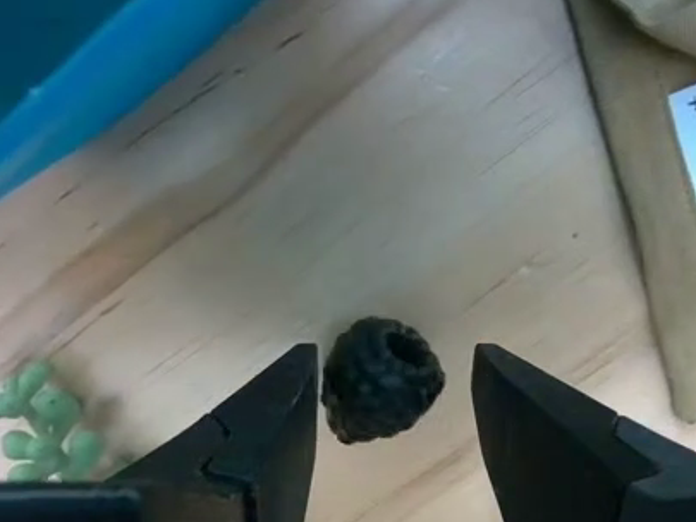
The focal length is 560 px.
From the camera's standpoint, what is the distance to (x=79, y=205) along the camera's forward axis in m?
0.11

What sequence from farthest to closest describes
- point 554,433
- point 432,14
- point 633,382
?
point 633,382 > point 432,14 > point 554,433

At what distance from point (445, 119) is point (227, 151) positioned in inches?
1.71

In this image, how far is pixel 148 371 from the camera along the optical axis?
0.12 m

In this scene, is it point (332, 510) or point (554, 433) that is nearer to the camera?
point (554, 433)

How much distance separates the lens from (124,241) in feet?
0.37

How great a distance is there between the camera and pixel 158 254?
0.371ft

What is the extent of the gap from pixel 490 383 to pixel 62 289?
0.282ft

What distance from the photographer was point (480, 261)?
120 mm

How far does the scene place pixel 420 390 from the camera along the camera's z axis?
108mm

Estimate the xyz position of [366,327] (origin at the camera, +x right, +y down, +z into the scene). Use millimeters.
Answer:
(4, 14, 113)

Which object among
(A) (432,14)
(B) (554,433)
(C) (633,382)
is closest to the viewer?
(B) (554,433)

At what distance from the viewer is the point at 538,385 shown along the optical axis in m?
0.09

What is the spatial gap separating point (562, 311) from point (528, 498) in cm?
5.5

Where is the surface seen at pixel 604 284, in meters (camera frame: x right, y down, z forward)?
(0.057, 0.005, 0.124)

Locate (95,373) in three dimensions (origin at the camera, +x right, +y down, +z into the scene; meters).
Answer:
(-0.054, 0.024, 0.118)

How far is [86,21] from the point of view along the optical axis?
98 mm

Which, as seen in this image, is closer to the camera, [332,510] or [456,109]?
[456,109]

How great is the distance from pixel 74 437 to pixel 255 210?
0.198 feet

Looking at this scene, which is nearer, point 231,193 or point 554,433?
point 554,433

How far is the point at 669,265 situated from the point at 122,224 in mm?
117

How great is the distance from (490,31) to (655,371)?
0.287 ft

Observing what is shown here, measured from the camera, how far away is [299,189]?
112mm
